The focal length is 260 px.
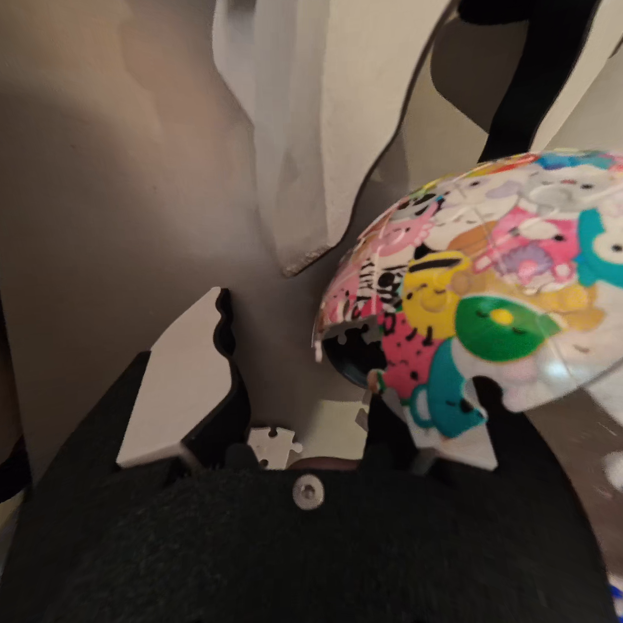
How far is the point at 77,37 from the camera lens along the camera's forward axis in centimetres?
11.4

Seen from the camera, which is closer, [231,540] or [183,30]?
[231,540]

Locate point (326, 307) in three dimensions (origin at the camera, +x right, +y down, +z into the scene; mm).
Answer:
(5, -1, 81)

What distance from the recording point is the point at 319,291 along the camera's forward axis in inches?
6.04

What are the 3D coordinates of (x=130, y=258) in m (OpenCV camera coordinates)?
(-0.090, -0.026, 0.130)

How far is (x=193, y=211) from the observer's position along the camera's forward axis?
13.3 centimetres

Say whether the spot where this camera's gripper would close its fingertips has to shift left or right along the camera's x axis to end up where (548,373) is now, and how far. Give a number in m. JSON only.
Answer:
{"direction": "right", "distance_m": 0.037}

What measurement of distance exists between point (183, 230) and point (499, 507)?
153 millimetres

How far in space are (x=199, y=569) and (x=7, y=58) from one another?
196 millimetres

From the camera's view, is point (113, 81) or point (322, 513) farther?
point (113, 81)

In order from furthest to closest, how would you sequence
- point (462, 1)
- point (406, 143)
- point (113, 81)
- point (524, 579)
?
point (406, 143) → point (113, 81) → point (462, 1) → point (524, 579)

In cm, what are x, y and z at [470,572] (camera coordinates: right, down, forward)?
(2.4, 4.0, 4.0)

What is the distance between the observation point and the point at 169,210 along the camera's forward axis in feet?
0.43

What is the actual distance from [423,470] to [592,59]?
0.416 ft

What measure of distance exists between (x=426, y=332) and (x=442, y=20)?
0.05 m

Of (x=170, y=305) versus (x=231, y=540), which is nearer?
(x=231, y=540)

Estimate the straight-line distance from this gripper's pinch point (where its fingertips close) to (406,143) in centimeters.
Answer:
10.5

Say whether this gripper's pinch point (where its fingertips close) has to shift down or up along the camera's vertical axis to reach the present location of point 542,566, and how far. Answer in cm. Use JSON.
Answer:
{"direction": "down", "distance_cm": 5.3}

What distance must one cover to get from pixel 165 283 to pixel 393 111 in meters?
0.13

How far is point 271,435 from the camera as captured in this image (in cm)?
15.8

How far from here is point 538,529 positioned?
1.89 inches

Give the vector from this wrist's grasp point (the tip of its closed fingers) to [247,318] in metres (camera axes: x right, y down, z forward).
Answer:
(-0.035, 0.014, 0.003)

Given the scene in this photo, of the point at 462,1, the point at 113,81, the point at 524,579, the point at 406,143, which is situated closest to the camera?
the point at 524,579

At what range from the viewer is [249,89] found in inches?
2.36

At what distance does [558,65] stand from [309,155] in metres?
0.09

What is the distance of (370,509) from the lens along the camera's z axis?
0.05 meters

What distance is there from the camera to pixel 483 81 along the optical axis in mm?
98
